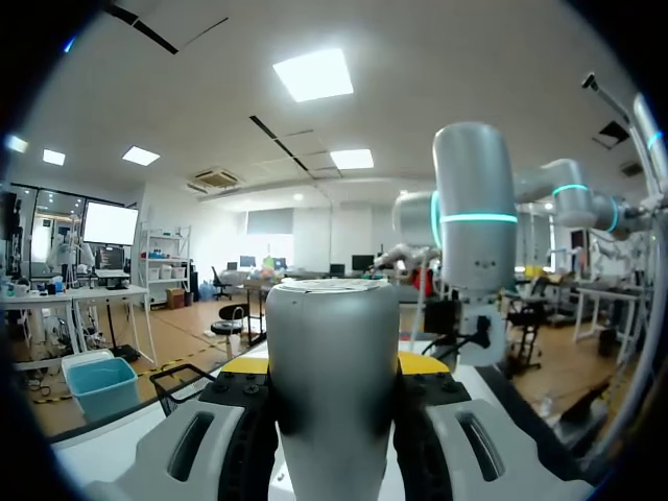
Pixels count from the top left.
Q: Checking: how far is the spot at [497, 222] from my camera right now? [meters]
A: 0.180
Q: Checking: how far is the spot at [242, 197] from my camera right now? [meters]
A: 4.662
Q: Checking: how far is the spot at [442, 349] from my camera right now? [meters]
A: 0.225
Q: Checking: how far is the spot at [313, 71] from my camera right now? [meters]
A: 1.351
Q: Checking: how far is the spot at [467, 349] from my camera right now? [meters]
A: 0.201
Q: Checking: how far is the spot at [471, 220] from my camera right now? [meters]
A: 0.191
